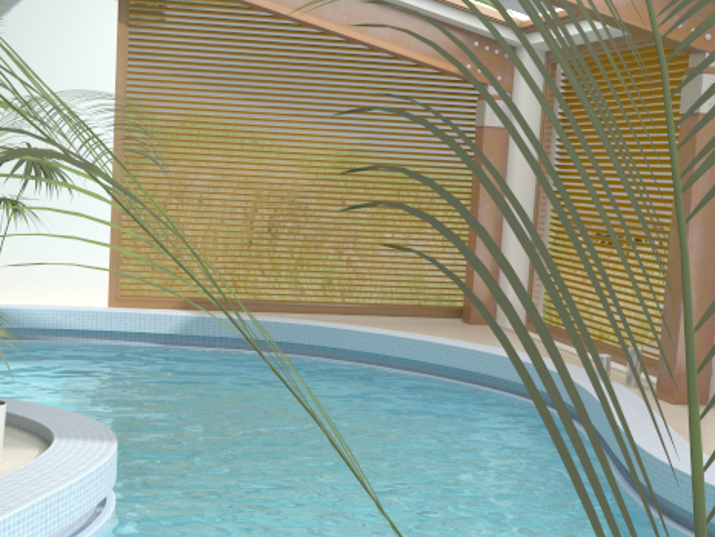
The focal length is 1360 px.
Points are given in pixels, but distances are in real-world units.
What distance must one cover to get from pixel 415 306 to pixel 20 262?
4456 millimetres

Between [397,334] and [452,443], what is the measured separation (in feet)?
11.9

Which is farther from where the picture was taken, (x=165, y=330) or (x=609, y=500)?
(x=165, y=330)

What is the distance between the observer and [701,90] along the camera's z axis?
10.3m

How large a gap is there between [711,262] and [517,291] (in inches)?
380

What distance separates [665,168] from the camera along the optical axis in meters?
12.5

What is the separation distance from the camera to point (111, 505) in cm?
736

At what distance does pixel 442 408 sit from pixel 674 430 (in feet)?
7.70

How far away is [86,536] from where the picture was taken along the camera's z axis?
6.74m

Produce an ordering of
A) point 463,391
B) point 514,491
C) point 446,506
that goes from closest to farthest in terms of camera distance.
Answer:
point 446,506 → point 514,491 → point 463,391

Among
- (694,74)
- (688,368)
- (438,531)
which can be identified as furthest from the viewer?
(438,531)

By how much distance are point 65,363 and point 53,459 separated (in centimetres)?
556

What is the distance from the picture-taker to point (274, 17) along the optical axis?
15.3 metres

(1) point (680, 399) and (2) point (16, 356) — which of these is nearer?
(1) point (680, 399)

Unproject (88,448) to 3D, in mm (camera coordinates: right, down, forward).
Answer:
(-1450, 968, 7250)

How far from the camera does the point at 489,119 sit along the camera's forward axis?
15142 millimetres

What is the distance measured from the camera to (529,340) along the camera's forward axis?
1113 mm

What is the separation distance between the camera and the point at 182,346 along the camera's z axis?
13955 mm

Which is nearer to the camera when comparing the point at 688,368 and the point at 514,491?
the point at 688,368

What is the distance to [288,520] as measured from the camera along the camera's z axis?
7.31 metres

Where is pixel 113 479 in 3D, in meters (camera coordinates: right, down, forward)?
(-1.32, 1.13, 7.24)

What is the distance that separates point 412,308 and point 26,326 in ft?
14.5

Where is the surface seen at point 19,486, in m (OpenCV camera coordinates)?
(-1.59, 1.03, 6.31)
